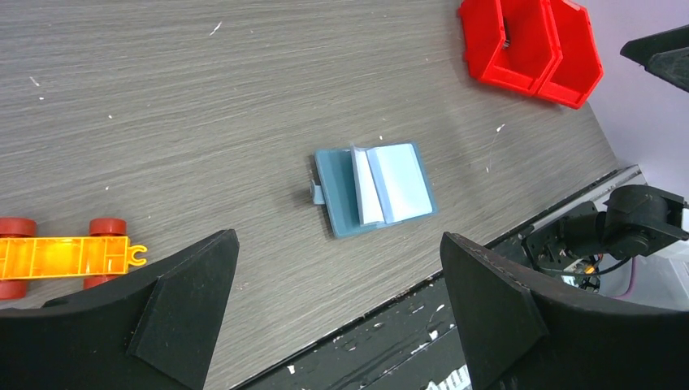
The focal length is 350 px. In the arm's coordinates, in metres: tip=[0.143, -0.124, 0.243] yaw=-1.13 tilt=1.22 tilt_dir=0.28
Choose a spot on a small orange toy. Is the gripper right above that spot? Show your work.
Small orange toy: at (94, 256)
Spot straight below the gripper: (247, 279)
Gap right in the picture ~ -0.129 m
Gap up in the picture ~ 0.012 m
Picture right, in the arm's axes = (cos(yaw), sin(yaw)) = (cos(-1.13), sin(-1.13)) = (0.427, -0.904)
Picture up, in the arm's axes = (-sin(yaw), cos(yaw)) = (0.904, 0.427)
Move = gap right * picture right + gap up * picture up = -0.129 * (0.427, -0.904) + 0.012 * (0.904, 0.427) = (-0.044, 0.122) m
New position = tip + move = (0.143, -0.124) + (-0.044, 0.122) = (0.099, -0.002) m
Length of the move = sqrt((-0.044)**2 + 0.122**2) = 0.130 m
Lined up (within 0.02 m)? 0.130 >= 0.02, so no
